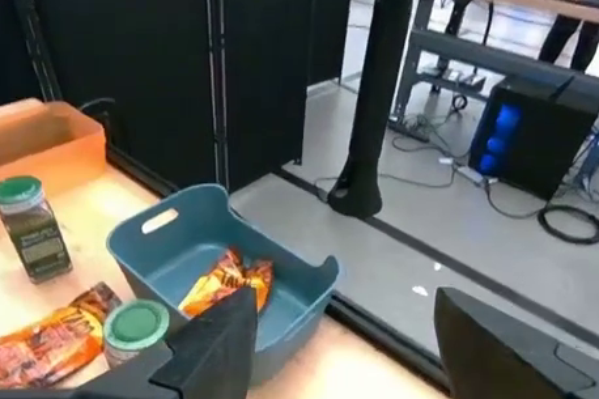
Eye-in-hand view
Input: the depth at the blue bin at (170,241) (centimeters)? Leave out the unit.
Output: 46.6
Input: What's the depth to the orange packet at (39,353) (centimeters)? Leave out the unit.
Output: 37.0
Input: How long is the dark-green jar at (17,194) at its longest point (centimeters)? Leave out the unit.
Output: 11.0
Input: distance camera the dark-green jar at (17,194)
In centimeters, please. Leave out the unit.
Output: 38.9
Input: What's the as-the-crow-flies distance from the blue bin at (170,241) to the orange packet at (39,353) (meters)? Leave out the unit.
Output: 0.161
